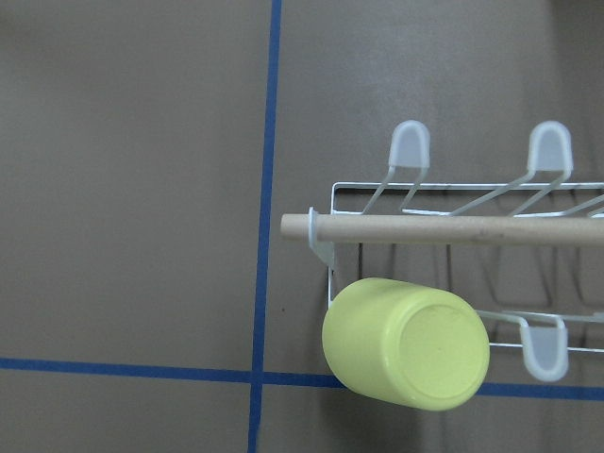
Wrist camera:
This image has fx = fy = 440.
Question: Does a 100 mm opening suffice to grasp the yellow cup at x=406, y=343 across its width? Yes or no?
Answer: Yes

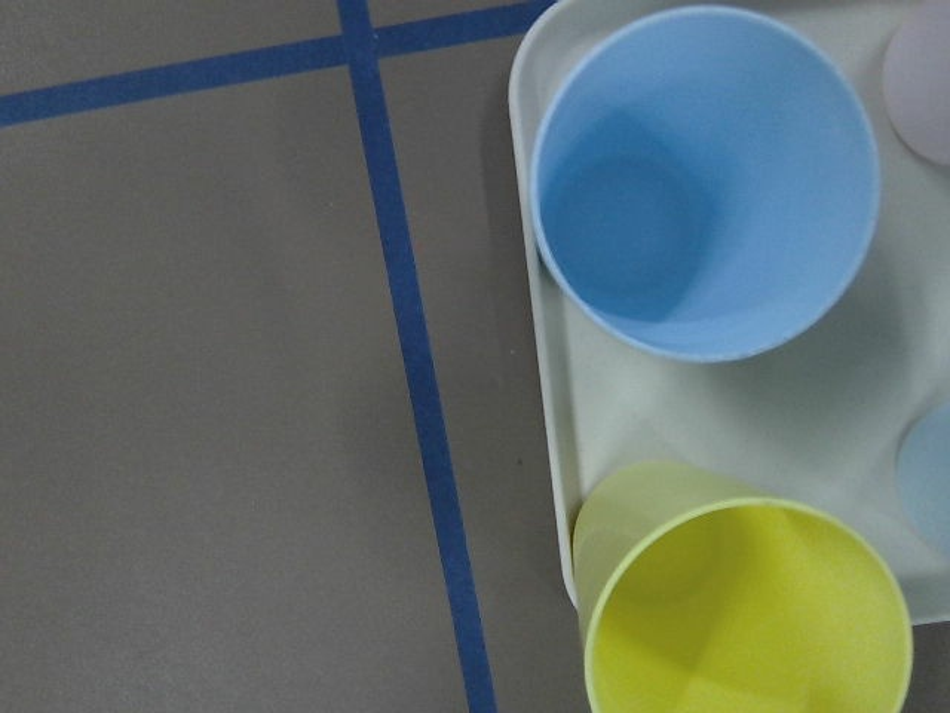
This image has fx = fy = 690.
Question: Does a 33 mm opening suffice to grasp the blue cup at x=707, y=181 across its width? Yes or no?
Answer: No

